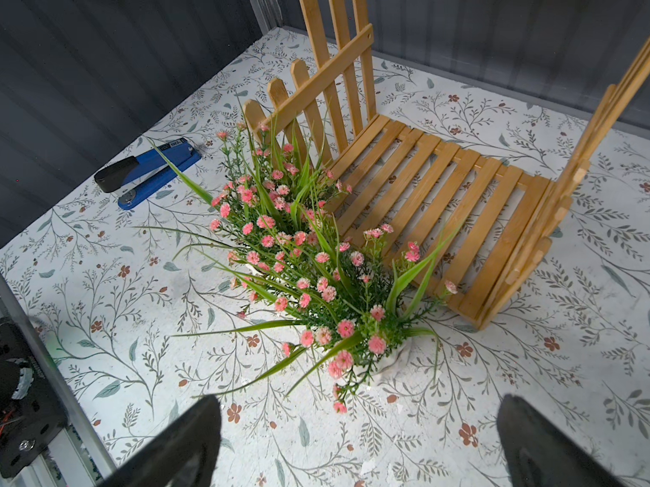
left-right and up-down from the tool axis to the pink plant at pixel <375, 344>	0.004 metres to the right / 0.028 metres down
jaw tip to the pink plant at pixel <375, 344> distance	0.067 metres
